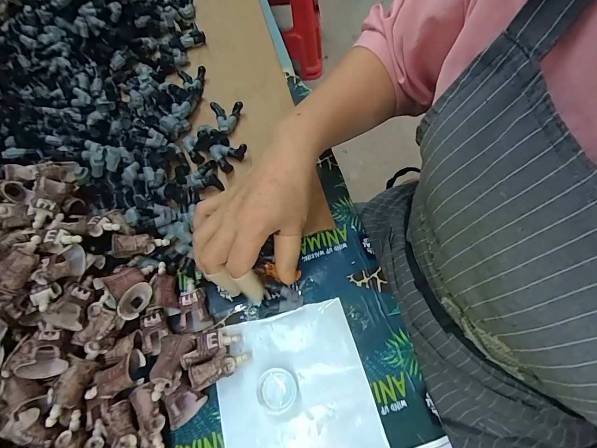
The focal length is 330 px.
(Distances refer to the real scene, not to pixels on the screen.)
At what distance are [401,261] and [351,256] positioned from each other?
0.085 meters

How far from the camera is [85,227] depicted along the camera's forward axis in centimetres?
31.3

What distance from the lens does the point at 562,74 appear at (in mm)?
174

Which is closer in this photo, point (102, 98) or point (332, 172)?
point (332, 172)

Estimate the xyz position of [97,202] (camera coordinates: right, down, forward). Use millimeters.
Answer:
(-211, -23, 353)

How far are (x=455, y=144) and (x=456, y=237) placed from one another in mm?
62

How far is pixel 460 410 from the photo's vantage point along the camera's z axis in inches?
13.09

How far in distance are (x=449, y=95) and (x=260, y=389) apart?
26.0 centimetres

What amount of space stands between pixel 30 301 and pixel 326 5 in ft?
5.110

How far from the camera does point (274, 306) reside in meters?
0.296

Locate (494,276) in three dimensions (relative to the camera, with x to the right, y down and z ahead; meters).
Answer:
(0.122, 0.033, 0.208)

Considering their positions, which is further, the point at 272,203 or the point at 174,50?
the point at 174,50

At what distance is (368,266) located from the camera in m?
0.316

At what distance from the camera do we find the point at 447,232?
0.239 metres

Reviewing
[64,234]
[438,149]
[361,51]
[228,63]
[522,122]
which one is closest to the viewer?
[522,122]

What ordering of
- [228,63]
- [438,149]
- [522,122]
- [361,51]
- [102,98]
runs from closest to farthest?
[522,122] → [438,149] → [361,51] → [102,98] → [228,63]

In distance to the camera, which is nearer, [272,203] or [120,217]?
[272,203]

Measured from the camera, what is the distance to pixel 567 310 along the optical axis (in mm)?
178

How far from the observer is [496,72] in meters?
0.192

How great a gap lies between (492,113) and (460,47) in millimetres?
48

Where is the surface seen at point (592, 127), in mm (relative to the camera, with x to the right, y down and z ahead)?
(145, -48, 166)

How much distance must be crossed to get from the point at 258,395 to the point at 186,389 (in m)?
0.059

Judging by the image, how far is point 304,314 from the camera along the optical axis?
30.1 centimetres
